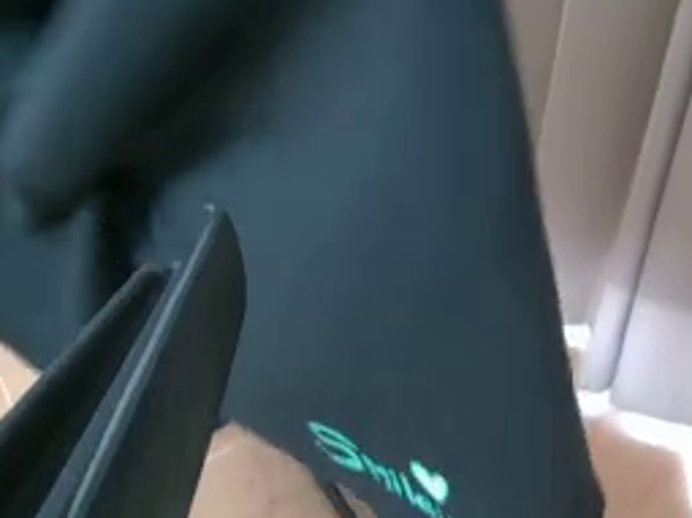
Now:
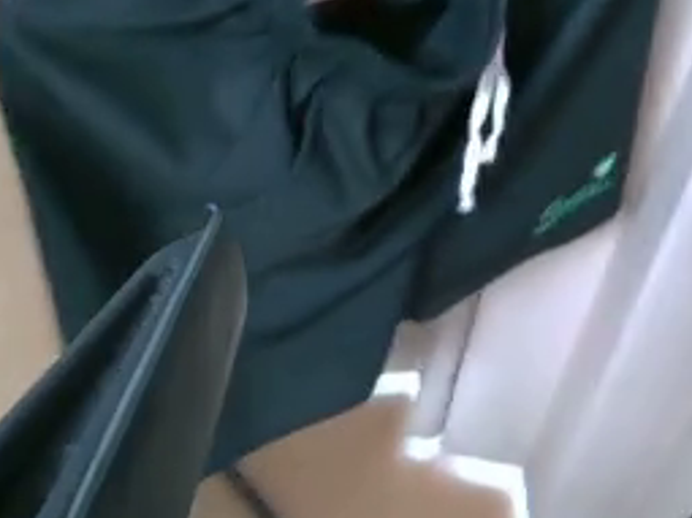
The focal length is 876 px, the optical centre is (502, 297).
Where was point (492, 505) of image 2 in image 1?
[664, 467]
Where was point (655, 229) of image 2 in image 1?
out of view
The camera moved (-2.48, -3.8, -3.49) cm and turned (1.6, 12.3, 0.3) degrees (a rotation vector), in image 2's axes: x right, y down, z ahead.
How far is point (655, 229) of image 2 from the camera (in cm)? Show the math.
In image 1: out of view, so can't triangulate
Depth by eye ≈ 96.8 cm
